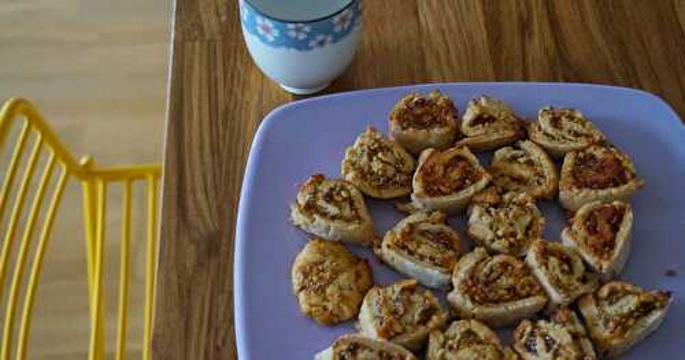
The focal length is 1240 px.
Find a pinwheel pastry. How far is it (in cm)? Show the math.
Location: (495, 289)
Edges: (452, 279), (545, 301)
Size in the image = √((545 − 452)² + (301 − 279)²) = 96 px
Real size ≈ 5.3 cm
Distance = focal length × real size ÷ size in the image = 1240 × 5.3 ÷ 96 = 68.5 cm
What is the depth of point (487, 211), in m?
0.717
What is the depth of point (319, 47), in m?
0.753
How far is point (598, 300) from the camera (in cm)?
68.9
